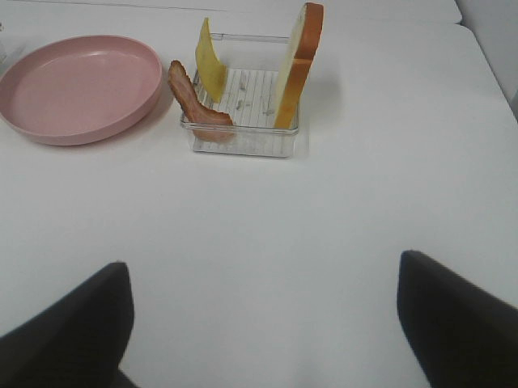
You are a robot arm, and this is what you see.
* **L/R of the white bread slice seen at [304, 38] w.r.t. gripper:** Right.
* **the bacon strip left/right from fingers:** Left 61 millimetres.
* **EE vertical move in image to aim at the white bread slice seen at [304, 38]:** Up.
